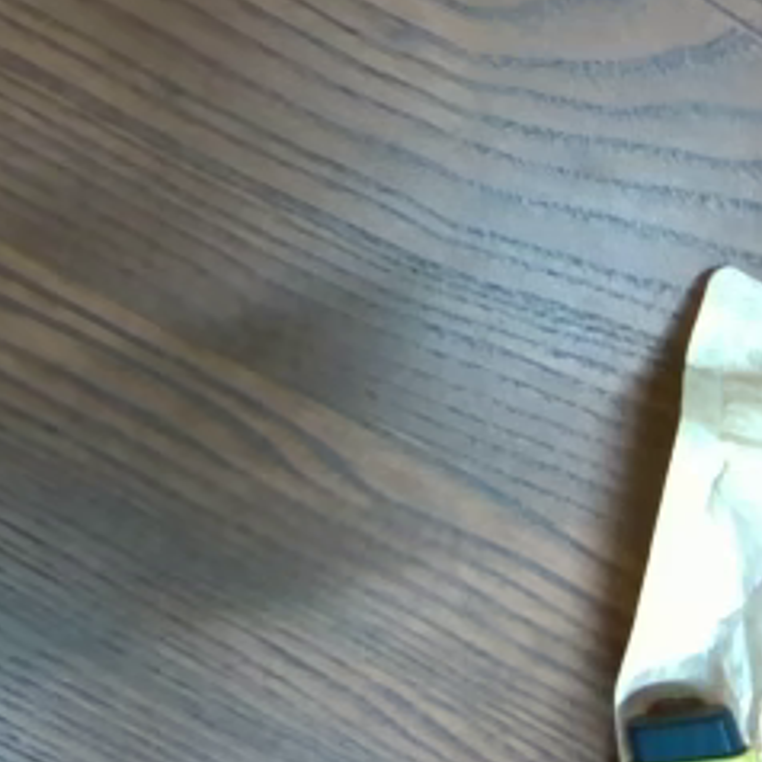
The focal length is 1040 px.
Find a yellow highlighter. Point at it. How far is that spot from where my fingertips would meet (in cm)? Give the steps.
Where the fingertips would meet: pixel (257, 601), depth ≈ 9.5 cm
Yellow highlighter: pixel (680, 737), depth ≈ 21.2 cm
Forward = object depth - fingertip depth = 21.2 - 9.5 = 11.7 cm
Right of the fingertips ≈ 8.6 cm
Down from the fingertips ≈ 7.0 cm
Distance = √(forward² + right² + down²) = √(11.7² + 8.6² + 7.0²) = 16.1 cm
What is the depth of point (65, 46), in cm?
23.9
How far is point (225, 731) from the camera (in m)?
0.240
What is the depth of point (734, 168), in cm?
24.0
